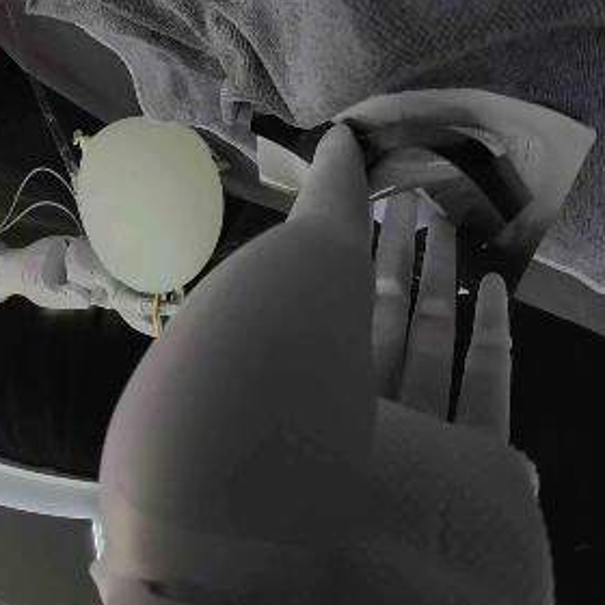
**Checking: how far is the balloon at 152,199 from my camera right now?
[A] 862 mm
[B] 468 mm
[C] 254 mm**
C

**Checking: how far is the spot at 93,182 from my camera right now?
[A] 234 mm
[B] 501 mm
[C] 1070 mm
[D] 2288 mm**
A

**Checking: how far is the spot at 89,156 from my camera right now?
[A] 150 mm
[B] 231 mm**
B

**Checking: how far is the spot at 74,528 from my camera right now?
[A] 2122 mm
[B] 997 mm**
B

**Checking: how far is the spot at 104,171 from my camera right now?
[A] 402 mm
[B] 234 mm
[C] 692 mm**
B

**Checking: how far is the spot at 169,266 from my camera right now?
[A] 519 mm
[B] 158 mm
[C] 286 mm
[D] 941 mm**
C

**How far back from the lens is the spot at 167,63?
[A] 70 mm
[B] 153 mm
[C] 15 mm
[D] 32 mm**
B

